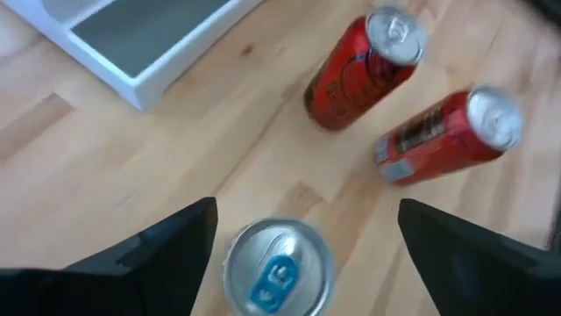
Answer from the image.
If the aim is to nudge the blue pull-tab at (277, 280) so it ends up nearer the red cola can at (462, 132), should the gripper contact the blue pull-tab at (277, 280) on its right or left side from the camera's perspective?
left
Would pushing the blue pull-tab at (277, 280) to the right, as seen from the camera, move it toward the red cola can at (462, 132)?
yes
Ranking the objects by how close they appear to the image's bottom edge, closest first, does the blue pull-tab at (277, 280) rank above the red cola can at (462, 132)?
yes
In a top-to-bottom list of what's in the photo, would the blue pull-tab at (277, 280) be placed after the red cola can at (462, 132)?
yes
